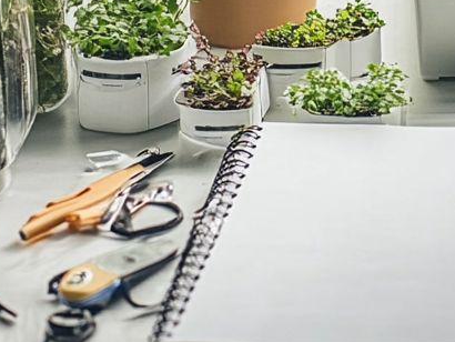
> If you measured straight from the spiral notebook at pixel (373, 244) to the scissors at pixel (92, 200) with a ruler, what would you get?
0.18 metres
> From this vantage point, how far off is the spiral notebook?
1.28 metres
